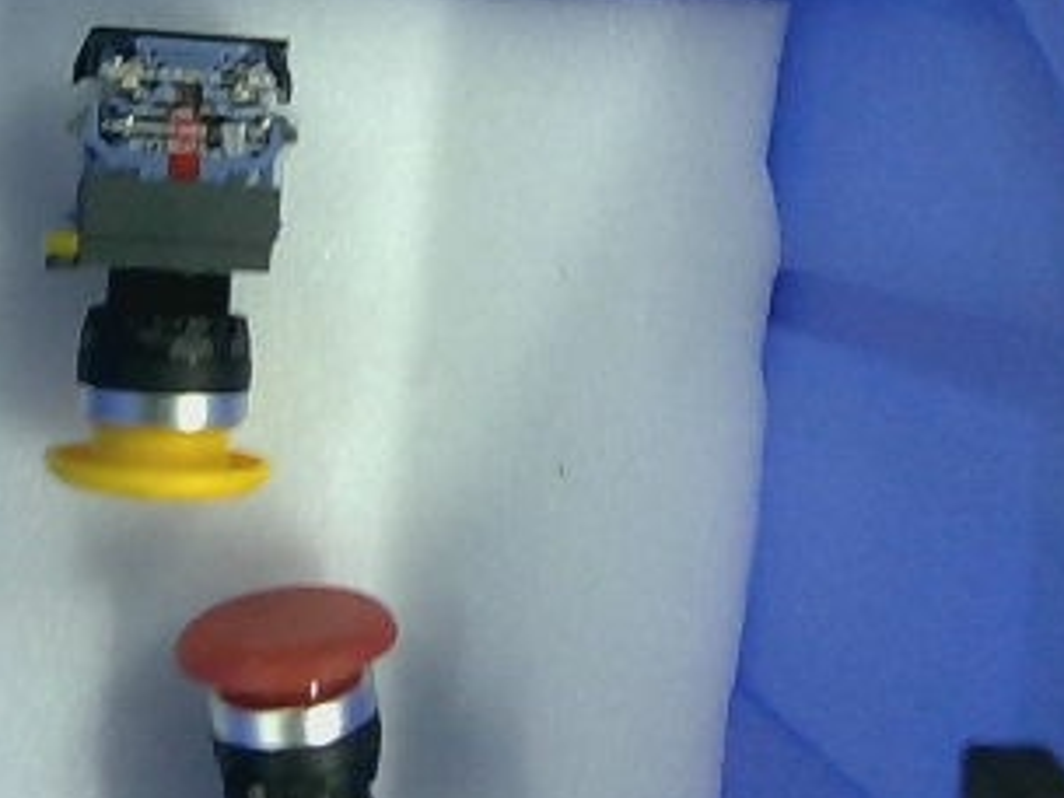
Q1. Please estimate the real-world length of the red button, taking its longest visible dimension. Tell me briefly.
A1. 37 millimeters, roughly.

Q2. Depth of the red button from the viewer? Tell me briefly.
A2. 276 millimeters, roughly.

